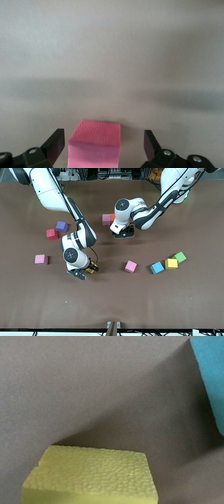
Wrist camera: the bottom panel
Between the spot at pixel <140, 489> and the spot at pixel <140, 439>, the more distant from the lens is the spot at pixel <140, 439>.
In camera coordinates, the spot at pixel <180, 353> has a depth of 0.16 m.
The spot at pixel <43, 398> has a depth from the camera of 0.17 m.
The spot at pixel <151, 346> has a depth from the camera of 0.16 m.
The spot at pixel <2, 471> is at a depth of 0.18 m.
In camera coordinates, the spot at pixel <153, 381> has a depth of 0.17 m.
